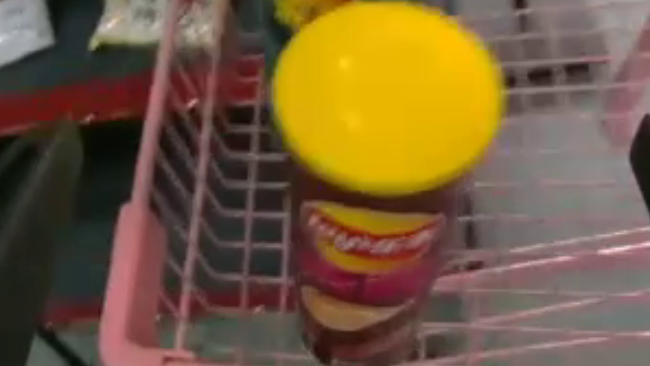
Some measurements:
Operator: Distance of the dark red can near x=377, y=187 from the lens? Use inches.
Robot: I'd say 8.0in.
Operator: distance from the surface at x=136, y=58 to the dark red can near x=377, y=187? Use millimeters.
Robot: Approximately 497mm.
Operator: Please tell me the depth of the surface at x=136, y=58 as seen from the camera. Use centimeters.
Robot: I'd estimate 64.9cm.
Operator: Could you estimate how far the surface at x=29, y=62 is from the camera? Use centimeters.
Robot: I'd estimate 67.7cm.
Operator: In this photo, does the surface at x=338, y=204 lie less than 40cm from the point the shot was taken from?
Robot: yes
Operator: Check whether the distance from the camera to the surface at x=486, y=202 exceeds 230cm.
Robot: no
